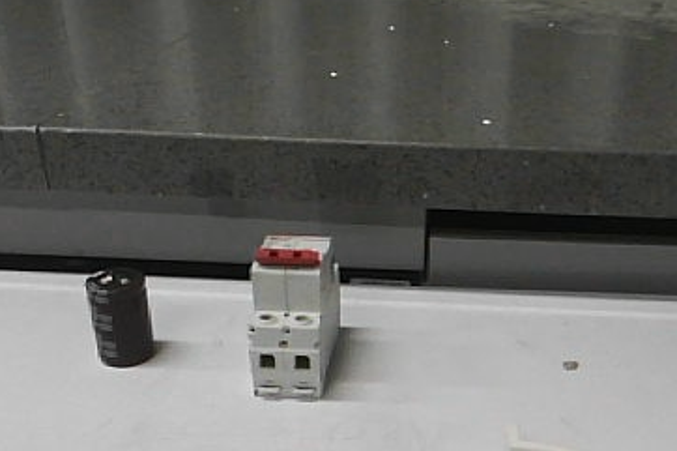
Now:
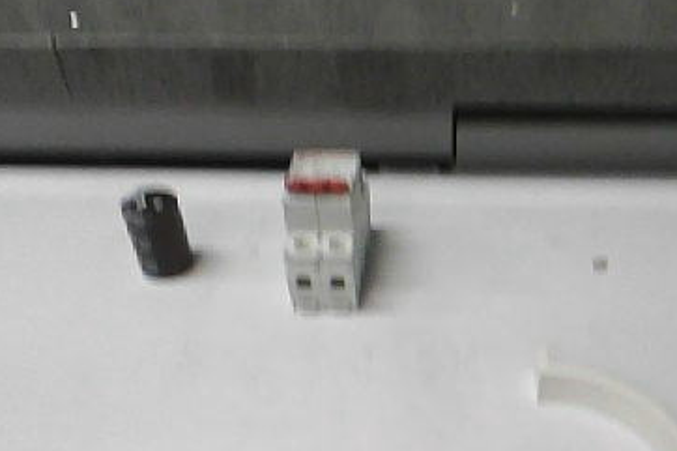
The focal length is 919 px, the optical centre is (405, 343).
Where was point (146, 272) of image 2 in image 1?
[104, 357]
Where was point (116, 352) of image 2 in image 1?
[62, 428]
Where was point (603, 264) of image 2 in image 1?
[573, 365]
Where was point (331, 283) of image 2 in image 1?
[296, 362]
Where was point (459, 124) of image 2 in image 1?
[431, 236]
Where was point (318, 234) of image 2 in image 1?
[286, 311]
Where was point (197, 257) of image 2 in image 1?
[159, 347]
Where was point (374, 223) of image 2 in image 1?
[344, 321]
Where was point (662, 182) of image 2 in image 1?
[633, 296]
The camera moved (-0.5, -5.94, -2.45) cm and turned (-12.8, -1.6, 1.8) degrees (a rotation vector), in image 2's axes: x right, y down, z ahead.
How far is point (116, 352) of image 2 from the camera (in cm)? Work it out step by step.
In image 1: (62, 428)
Lens distortion: small
With the camera's turn undone = (62, 428) rotated by (12.8, 1.6, -1.8) degrees = (90, 232)
Shift in y = 232 - 352 = -120 px
Pixels from centre = 232 - 343 = -111 px
Depth = (focal length × move down - pixels from centre × move ahead) / shift = (919 × (-5.94) - (-111) × (-2.45)) / (-120) = (-5458.86 - 271.95) / (-120) = -5730.81 / (-120) = 47.8 cm
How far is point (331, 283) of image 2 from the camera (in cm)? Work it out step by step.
In image 1: (296, 362)
Lens distortion: small
With the camera's turn undone = (296, 362) rotated by (12.8, 1.6, -1.8) degrees = (317, 157)
Shift in y = 157 - 283 = -126 px
Pixels from centre = 157 - 343 = -186 px
Depth = (focal length × move down - pixels from centre × move ahead) / shift = (919 × (-5.94) - (-186) × (-2.45)) / (-126) = (-5458.86 - 455.7) / (-126) = -5914.56 / (-126) = 46.9 cm
